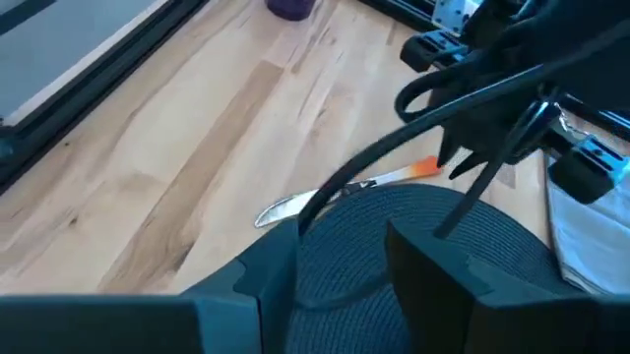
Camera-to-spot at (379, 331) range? 257 mm.
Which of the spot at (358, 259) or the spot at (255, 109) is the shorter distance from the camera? The spot at (358, 259).
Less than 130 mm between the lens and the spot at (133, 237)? Nope.
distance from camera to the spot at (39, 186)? 240 mm.
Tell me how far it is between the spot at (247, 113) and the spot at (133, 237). 154 mm.
